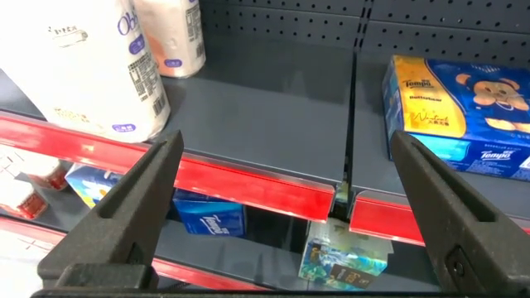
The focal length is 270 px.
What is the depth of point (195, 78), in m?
0.41
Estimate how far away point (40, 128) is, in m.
0.33
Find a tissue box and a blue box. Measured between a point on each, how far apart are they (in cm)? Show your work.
Tissue box: pixel (344, 257), depth ≈ 46.4 cm
Blue box: pixel (212, 216), depth ≈ 61.8 cm
Gap in the image plane ≈ 25.9 cm
Depth gap = 61.8 − 46.4 = 15.4 cm
Straight-line distance = √(gap in the image plane² + depth gap²) = √(25.9² + 15.4²) = 30.1 cm
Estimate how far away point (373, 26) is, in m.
0.44
